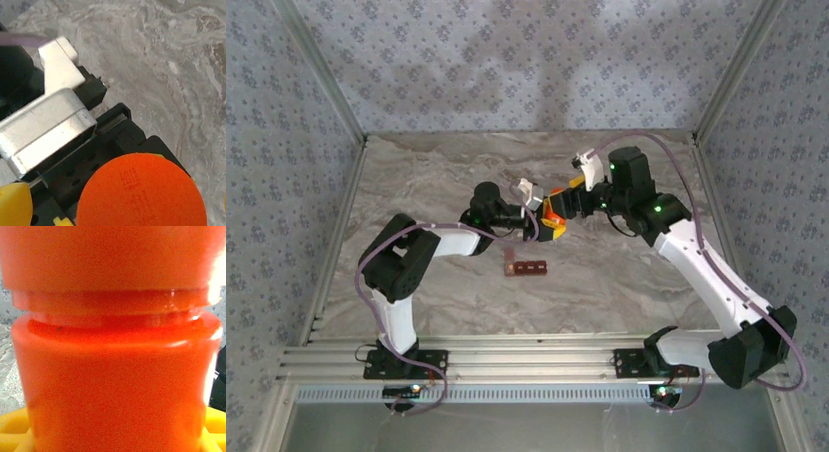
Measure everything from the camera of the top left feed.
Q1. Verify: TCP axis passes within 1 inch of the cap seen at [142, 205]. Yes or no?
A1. yes

